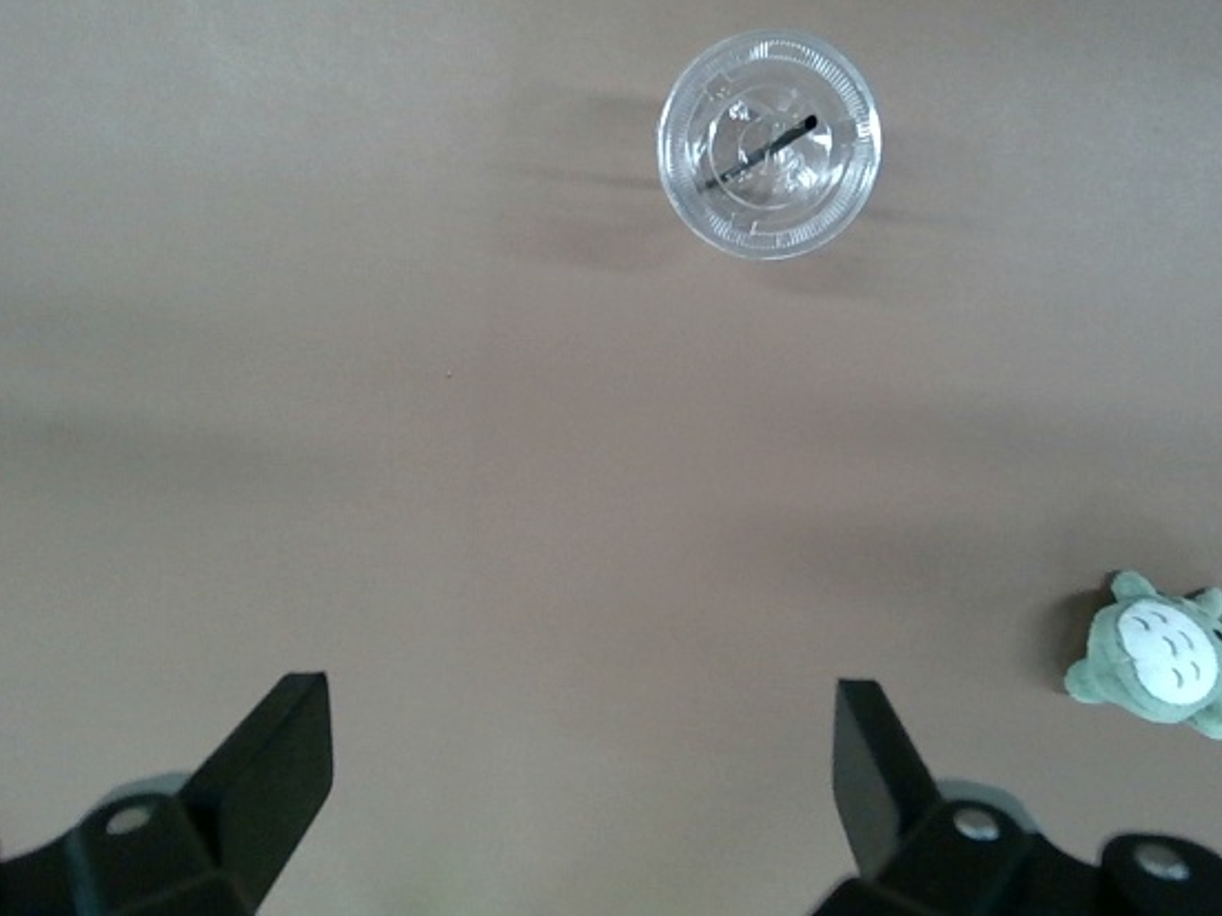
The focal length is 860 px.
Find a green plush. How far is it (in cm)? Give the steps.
Position in the image: (1158, 657)
Opposite edges: (1145, 720), (1180, 596)
Size in pixels = sqrt((1180 - 1145)^2 + (720 - 596)^2) = 129 px
Actual size: about 8.0 cm
Distance from the camera = focal length * actual size / size in pixels = 860 * 8.0 / 129 = 53.3 cm
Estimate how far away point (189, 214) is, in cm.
52.3
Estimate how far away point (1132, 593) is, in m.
0.555
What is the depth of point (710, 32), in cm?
49.5
